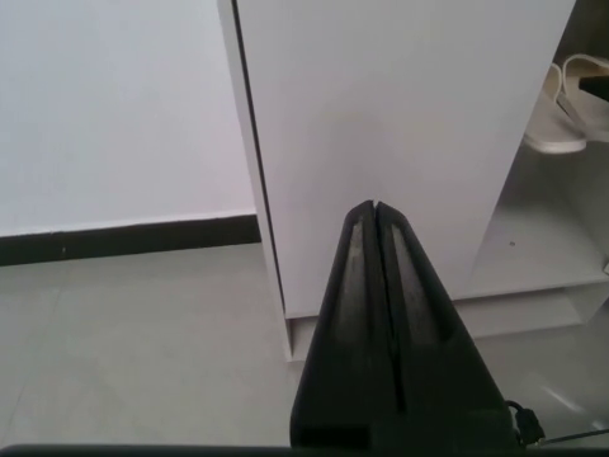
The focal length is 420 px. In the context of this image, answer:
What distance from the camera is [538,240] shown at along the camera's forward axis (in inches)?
18.90

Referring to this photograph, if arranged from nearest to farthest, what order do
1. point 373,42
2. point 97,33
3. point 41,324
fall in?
point 373,42 → point 97,33 → point 41,324

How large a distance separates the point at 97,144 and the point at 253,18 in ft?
1.22

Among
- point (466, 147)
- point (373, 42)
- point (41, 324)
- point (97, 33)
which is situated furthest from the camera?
point (41, 324)

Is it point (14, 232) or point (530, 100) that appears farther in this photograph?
point (14, 232)

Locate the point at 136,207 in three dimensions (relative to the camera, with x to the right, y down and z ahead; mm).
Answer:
(-229, -29, 588)

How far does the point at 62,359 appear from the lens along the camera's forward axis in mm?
545

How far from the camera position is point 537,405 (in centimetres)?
47.7

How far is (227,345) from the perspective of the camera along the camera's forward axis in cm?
54.3

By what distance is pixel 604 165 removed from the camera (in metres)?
0.44

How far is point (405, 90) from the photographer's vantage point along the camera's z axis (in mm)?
263

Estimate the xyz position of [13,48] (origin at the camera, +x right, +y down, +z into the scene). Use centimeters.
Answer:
(-29.5, -18.2, 44.7)

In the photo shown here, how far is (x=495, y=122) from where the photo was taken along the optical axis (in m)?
0.28

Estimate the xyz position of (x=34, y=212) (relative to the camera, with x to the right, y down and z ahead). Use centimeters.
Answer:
(-36.0, -2.1, 58.5)

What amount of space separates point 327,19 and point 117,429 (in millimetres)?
488

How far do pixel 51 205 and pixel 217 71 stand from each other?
0.982ft

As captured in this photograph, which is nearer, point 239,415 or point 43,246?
point 239,415

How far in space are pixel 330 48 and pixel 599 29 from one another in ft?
1.32

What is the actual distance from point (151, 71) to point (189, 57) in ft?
0.15

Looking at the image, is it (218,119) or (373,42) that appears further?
(218,119)

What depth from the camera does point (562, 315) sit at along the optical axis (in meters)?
0.54

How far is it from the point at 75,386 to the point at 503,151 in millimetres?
542

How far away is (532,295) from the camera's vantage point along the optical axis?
0.56m
